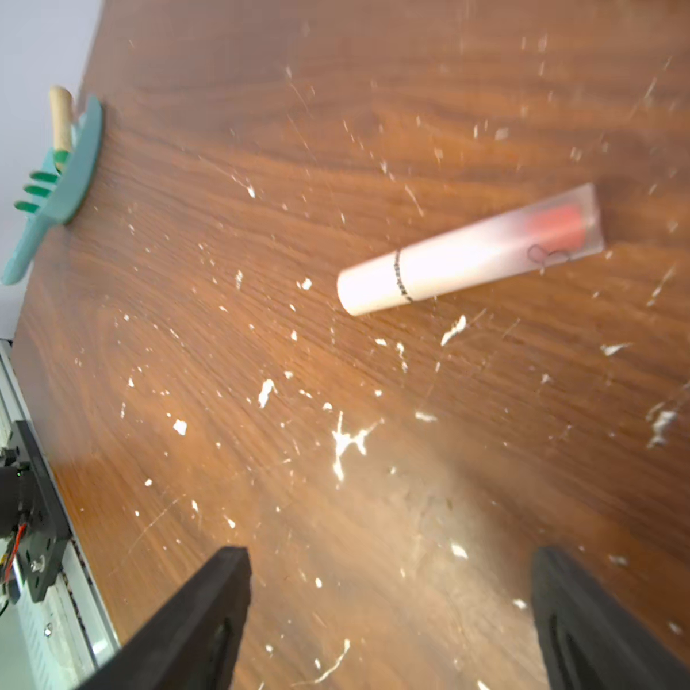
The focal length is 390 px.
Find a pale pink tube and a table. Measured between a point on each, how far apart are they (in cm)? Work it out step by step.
Pale pink tube: at (464, 258), depth ≈ 13.0 cm
Table: at (398, 449), depth ≈ 15.2 cm
Offset in the image plane ≈ 6.9 cm
Depth offset = 15.2 - 13.0 = 2.2 cm
Distance = √(offset in the image plane² + depth offset²) = √(6.9² + 2.2²) = 7.2 cm
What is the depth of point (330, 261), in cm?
18.9
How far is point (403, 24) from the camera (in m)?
0.184
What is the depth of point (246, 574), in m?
0.091
